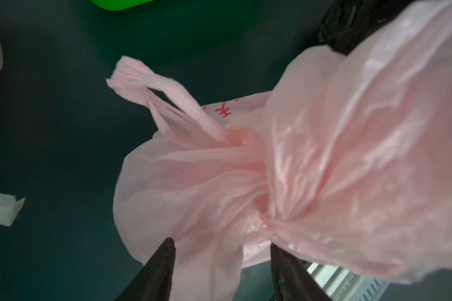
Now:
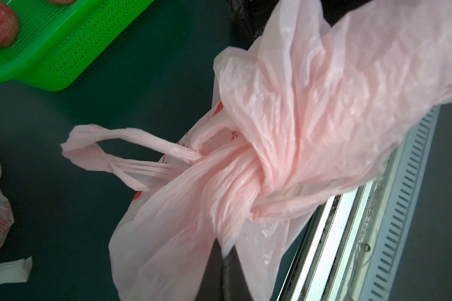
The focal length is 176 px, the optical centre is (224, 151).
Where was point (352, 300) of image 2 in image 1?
out of view
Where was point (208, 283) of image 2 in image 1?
on the gripper
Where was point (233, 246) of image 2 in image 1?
moved
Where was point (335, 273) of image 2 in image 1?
out of view
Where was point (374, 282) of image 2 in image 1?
out of view
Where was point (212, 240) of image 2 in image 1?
moved
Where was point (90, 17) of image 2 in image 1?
out of view
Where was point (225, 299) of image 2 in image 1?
on the gripper
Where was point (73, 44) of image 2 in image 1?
out of view
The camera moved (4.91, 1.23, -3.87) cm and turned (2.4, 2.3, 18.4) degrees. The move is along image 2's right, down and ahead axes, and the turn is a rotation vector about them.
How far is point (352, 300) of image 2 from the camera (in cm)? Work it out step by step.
In image 1: out of view, so can't triangulate
Depth by eye ≈ 25.5 cm
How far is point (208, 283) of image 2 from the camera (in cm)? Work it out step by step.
In image 1: it moves with the camera, so can't triangulate
Depth by eye ≈ 6.6 cm
